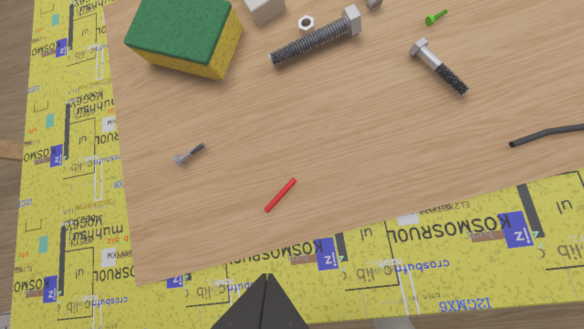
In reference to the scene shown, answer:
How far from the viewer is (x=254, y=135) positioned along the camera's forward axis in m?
0.237

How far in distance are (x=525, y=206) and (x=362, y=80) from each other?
0.176 metres

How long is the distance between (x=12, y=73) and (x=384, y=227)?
2.610 meters

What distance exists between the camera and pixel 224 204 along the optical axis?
0.230 m

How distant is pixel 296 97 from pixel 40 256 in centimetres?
35.2

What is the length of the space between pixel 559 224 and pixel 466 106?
0.118 meters

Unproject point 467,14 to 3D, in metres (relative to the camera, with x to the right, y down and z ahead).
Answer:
(0.172, -0.147, 0.218)

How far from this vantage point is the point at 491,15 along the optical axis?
214mm

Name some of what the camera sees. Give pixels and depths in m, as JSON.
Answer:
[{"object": "nut", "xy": [304, 22], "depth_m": 0.244}, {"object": "sponge", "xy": [186, 35], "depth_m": 0.229}, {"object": "bolt", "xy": [182, 159], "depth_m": 0.237}]

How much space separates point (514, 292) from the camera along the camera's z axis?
17.8cm

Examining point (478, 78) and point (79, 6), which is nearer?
point (478, 78)

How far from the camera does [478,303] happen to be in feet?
0.593

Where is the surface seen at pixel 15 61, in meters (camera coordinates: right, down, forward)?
(-2.005, -0.743, 1.611)

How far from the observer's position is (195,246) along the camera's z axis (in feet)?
0.750

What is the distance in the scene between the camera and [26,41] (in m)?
1.624

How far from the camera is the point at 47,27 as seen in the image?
32.5 centimetres

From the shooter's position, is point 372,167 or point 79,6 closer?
point 372,167

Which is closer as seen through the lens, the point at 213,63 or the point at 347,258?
the point at 347,258
